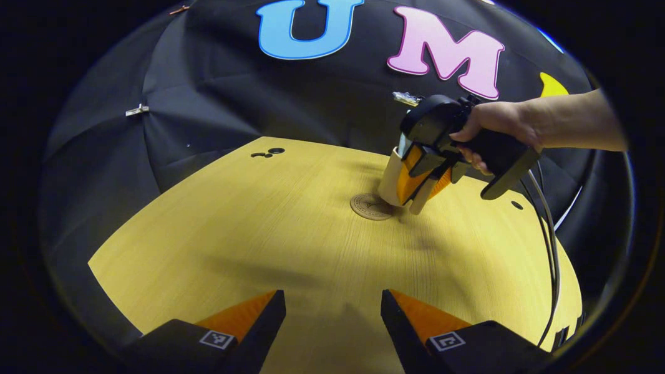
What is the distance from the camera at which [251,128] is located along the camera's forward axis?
686mm

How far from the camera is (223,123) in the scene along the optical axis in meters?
0.638

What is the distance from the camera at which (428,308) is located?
9.9 centimetres

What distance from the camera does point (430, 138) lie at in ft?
0.729

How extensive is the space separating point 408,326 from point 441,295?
17.8 cm

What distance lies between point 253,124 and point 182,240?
1.835 ft

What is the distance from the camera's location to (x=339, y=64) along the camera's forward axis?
1.567 feet

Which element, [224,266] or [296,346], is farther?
[224,266]

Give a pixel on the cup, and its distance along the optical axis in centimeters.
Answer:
(391, 177), 34.9 centimeters

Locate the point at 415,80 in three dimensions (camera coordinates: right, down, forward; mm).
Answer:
(234, -356, 465)

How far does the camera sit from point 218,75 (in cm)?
51.4

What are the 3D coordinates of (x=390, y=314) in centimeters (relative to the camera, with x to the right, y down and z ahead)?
(4.2, 10.3, 11.1)

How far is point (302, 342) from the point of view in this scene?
14.5 cm

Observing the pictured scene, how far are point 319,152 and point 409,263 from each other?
47.8cm

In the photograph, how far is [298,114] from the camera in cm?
63.3

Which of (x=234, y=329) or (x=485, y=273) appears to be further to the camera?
(x=485, y=273)

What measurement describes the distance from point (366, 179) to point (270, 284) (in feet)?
1.208

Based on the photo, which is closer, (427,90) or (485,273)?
(485,273)
